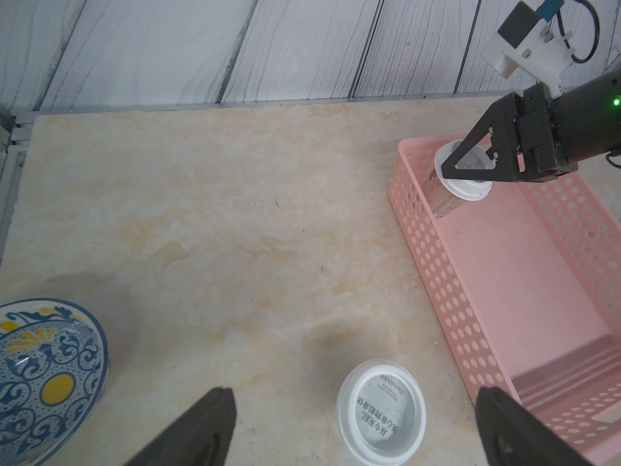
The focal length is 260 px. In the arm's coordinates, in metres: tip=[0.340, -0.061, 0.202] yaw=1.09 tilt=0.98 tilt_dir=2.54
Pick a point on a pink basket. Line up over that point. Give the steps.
Pink basket: pixel (565, 322)
Going straight down, the gripper lands at: (314, 396)
Offset right in the picture ~ 0.321 m
Offset up in the picture ~ 0.079 m
Picture right, in the arm's axes = (cos(yaw), sin(yaw)) = (cos(1.09), sin(1.09)) = (0.462, 0.887)
Picture up, in the arm's axes = (-sin(yaw), cos(yaw)) = (-0.887, 0.462)
Move = offset right * picture right + offset up * picture up = 0.321 * (0.462, 0.887) + 0.079 * (-0.887, 0.462) = (0.078, 0.321) m
Goal = tip + move = (0.340, -0.061) + (0.078, 0.321) = (0.418, 0.260) m
Distance to move = sqrt(0.078**2 + 0.321**2) = 0.330 m
Lined up already (within 0.02 m)? 0.330 >= 0.02, so no
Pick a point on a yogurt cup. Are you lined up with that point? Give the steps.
Yogurt cup: pixel (381, 411)
Going straight down, the gripper lands at: (314, 396)
Offset right in the picture ~ 0.049 m
Offset up in the picture ~ -0.010 m
Picture right, in the arm's axes = (cos(yaw), sin(yaw)) = (cos(1.09), sin(1.09)) = (0.462, 0.887)
Picture up, in the arm's axes = (-sin(yaw), cos(yaw)) = (-0.887, 0.462)
Move = offset right * picture right + offset up * picture up = 0.049 * (0.462, 0.887) + (-0.010) * (-0.887, 0.462) = (0.032, 0.039) m
Goal = tip + move = (0.340, -0.061) + (0.032, 0.039) = (0.372, -0.022) m
Distance to move = sqrt(0.032**2 + 0.039**2) = 0.050 m
Lined up (within 0.02 m)? 0.050 >= 0.02, so no
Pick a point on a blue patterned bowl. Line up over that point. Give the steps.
Blue patterned bowl: pixel (37, 350)
Going straight down, the gripper lands at: (314, 396)
Offset right in the picture ~ -0.242 m
Offset up in the picture ~ 0.033 m
Picture right, in the arm's axes = (cos(yaw), sin(yaw)) = (cos(1.09), sin(1.09)) = (0.462, 0.887)
Picture up, in the arm's axes = (-sin(yaw), cos(yaw)) = (-0.887, 0.462)
Move = offset right * picture right + offset up * picture up = -0.242 * (0.462, 0.887) + 0.033 * (-0.887, 0.462) = (-0.141, -0.199) m
Goal = tip + move = (0.340, -0.061) + (-0.141, -0.199) = (0.199, -0.260) m
Distance to move = sqrt((-0.141)**2 + (-0.199)**2) = 0.244 m
Lined up already (within 0.02 m)? 0.244 >= 0.02, so no
